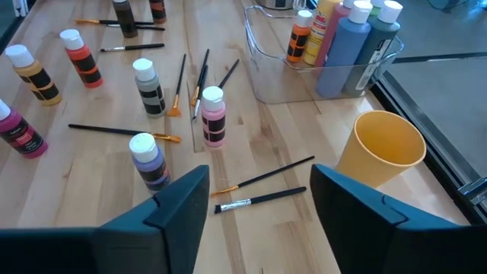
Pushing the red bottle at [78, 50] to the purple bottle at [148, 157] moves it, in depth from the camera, closer
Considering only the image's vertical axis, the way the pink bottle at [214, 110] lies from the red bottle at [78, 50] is down.
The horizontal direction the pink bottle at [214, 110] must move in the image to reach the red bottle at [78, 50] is left.
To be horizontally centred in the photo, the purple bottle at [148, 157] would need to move right.
